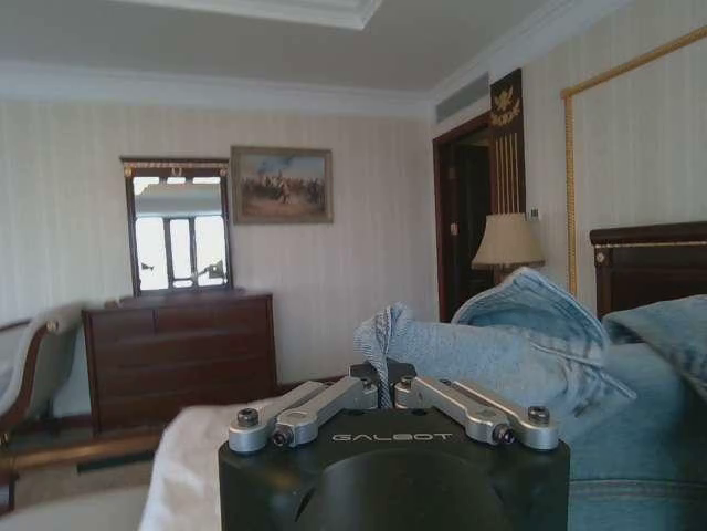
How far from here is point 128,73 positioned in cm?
308.5

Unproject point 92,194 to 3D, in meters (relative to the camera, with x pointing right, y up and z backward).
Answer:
(-1.865, 0.549, -3.065)

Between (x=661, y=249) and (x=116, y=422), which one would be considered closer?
(x=661, y=249)

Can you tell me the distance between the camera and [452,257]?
12.782 ft

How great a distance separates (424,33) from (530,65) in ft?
2.308

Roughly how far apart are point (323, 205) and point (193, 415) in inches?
96.12

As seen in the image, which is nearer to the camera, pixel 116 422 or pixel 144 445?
pixel 144 445

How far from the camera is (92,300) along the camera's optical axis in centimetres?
308.8

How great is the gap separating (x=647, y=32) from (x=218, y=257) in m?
2.932

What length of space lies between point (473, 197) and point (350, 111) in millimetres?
1306

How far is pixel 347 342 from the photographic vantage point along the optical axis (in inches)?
146.21

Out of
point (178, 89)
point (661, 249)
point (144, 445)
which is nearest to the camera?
point (144, 445)

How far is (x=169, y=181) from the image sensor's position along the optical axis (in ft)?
10.489

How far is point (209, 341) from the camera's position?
114.16 inches

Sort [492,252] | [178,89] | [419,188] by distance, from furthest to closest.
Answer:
[419,188], [178,89], [492,252]

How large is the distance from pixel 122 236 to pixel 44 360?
1026mm

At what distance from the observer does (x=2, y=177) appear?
9.478ft

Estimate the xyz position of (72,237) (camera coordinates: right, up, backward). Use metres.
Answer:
(-1.987, 0.241, -3.035)

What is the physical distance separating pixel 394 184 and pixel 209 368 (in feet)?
7.099

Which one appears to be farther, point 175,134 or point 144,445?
point 175,134

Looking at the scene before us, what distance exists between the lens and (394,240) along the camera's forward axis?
12.677 ft

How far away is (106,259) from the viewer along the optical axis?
3109mm

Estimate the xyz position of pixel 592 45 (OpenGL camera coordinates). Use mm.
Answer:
(1260, 1196, -2287)
